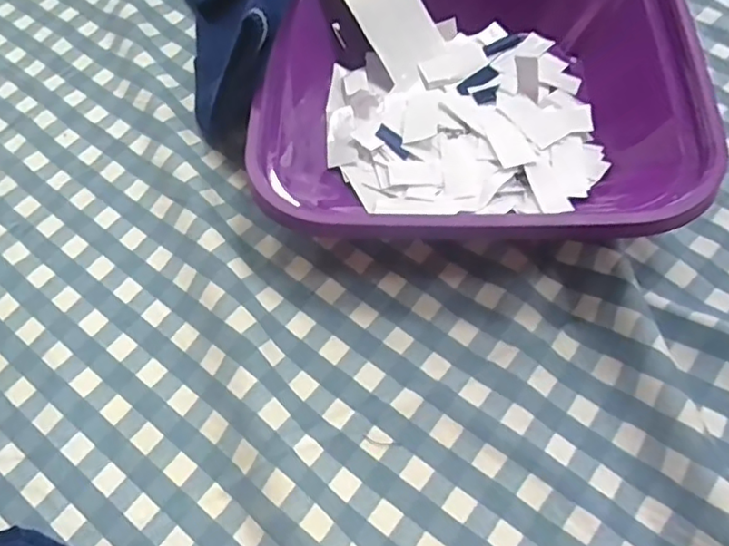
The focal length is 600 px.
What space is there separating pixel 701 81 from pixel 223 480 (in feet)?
0.80

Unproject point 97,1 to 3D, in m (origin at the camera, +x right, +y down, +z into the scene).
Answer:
(-0.159, -0.159, 0.358)

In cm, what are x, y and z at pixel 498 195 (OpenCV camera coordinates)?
(5.8, -3.3, 27.6)

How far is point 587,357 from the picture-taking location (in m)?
0.25

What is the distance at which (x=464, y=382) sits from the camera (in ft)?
0.78

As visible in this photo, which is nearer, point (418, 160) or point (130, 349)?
point (130, 349)

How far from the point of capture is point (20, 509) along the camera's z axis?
20.2cm

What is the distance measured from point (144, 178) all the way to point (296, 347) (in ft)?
0.39

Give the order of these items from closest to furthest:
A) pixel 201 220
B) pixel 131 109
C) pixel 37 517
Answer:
1. pixel 37 517
2. pixel 201 220
3. pixel 131 109

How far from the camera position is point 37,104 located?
31.3cm

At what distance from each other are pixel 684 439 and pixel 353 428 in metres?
0.11

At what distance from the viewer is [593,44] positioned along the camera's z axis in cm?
31.5

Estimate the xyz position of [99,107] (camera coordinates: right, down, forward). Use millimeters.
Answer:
(-140, -86, 313)

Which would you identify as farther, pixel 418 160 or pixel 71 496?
pixel 418 160

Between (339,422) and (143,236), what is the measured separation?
4.97 inches

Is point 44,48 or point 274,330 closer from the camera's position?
point 274,330

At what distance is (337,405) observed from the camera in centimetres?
23.0

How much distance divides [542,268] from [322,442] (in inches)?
4.77

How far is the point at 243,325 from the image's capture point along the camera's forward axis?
0.777ft

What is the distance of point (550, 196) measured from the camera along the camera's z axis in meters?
0.27

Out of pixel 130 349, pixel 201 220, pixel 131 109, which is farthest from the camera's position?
pixel 131 109

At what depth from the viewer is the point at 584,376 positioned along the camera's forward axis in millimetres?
241

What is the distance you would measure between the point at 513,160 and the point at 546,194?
0.073 ft
